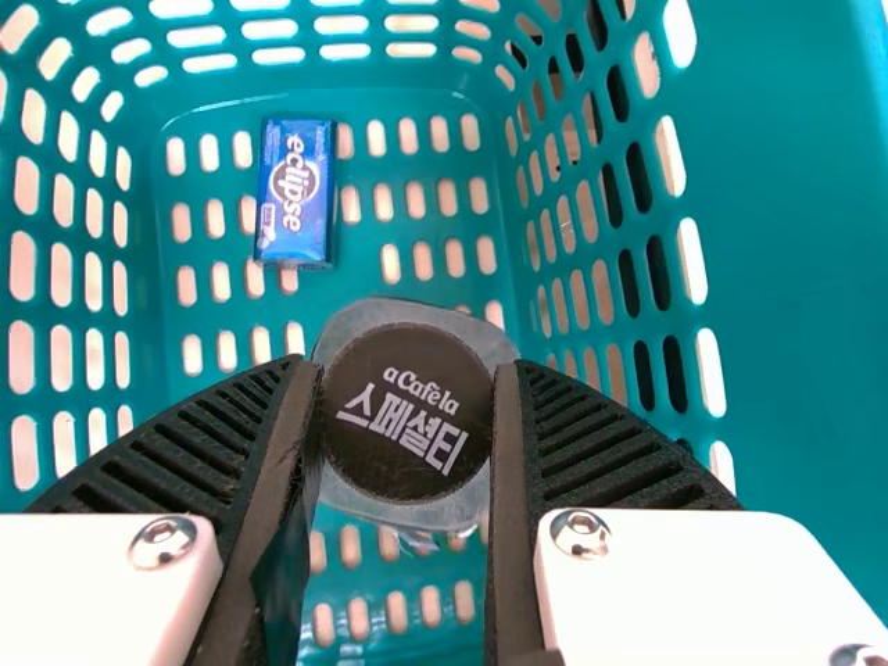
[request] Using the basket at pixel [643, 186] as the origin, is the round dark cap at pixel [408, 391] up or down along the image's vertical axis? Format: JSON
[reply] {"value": "down"}
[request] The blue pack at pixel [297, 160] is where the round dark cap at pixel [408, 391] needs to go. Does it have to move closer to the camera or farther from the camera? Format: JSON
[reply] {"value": "farther"}
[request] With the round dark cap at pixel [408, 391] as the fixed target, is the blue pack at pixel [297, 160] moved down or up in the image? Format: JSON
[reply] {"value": "down"}
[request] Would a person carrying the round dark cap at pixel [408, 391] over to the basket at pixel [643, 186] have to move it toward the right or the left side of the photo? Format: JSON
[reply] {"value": "right"}
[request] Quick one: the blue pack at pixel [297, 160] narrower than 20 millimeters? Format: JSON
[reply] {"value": false}
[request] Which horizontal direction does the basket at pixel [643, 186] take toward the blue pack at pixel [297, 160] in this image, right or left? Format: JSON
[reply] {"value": "left"}
